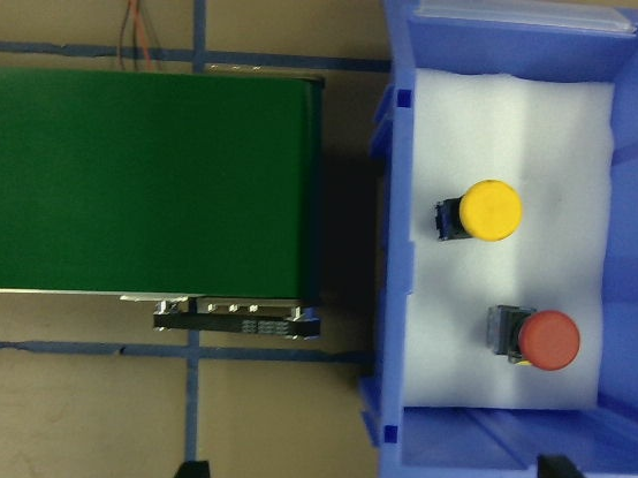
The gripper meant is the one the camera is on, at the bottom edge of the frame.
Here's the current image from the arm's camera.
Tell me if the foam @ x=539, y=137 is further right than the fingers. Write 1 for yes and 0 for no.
1
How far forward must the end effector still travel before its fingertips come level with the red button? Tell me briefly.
174 millimetres or so.
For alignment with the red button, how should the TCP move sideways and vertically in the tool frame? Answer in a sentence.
Move 124 millimetres right and 3 millimetres up to align with the red button.
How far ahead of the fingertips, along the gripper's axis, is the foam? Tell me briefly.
Approx. 267 millimetres.
